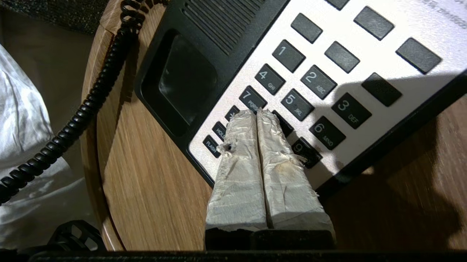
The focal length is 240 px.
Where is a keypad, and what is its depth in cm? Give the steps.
Pixel: (294, 102)
Edges: (286, 95), (307, 115)
Size in the image = √((307 − 286)² + (115 − 95)²) = 29 px
Physical size ≈ 1.5 cm
Distance from the camera = focal length × physical size ÷ size in the image = 240 × 1.5 ÷ 29 = 12.4 cm
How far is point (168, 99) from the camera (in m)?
0.18
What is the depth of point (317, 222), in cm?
7.0
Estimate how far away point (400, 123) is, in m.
0.10
